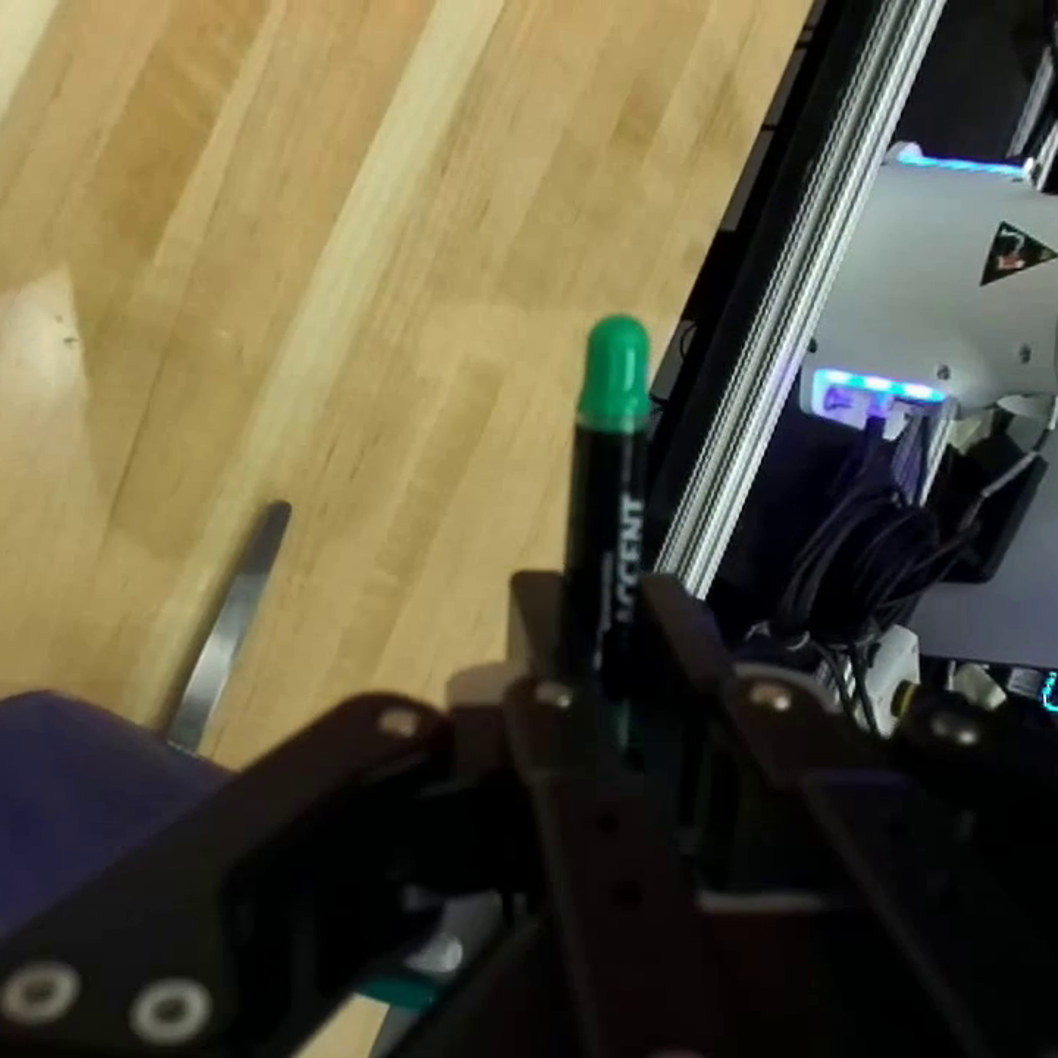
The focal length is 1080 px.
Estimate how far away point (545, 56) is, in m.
0.391
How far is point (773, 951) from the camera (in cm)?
8.9
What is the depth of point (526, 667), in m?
0.143
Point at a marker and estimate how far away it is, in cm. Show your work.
Pixel: (614, 398)
Endpoints: (567, 528), (642, 533)
Apparent span = sqrt((642 - 567)^2 + (533 - 528)^2) = 75 px
Real span ≈ 1.0 cm
Depth = focal length * real span / apparent span = 1080 * 1.0 / 75 = 14.4 cm
